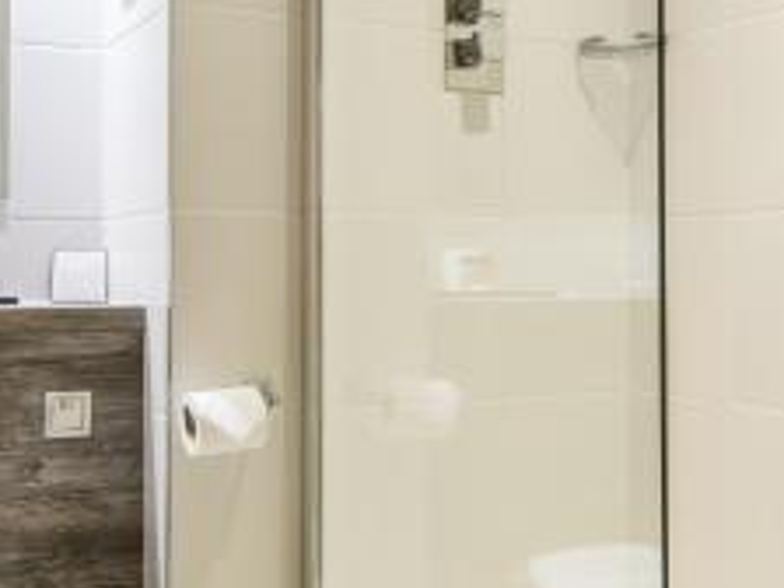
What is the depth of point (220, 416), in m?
1.680
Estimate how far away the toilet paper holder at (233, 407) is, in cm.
176.1
